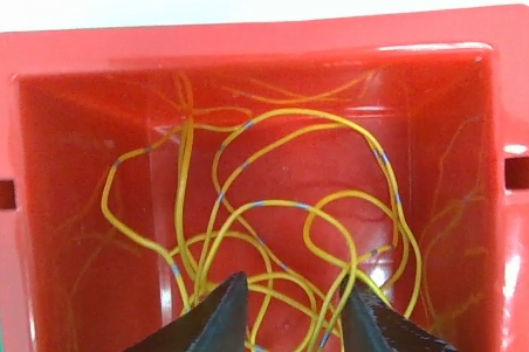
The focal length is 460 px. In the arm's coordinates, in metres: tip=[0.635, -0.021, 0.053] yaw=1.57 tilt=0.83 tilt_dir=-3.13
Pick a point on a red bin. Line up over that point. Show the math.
Red bin: at (272, 43)
Where the gripper would land: (294, 271)
Gap right in the picture: about -0.002 m
Gap up in the picture: about 0.060 m
Picture right, in the arm's axes = (cos(yaw), sin(yaw)) = (cos(1.57), sin(1.57)) = (0.001, 1.000)
Picture up, in the arm's axes = (-sin(yaw), cos(yaw)) = (-1.000, 0.001)
Move = gap right * picture right + gap up * picture up = -0.002 * (0.001, 1.000) + 0.060 * (-1.000, 0.001) = (-0.060, -0.002) m
Target = tip + move = (0.635, -0.021) + (-0.060, -0.002) = (0.575, -0.023) m
Distance to move = sqrt((-0.060)^2 + (-0.002)^2) = 0.060 m
Lined up already (within 0.02 m)? 0.060 >= 0.02, so no
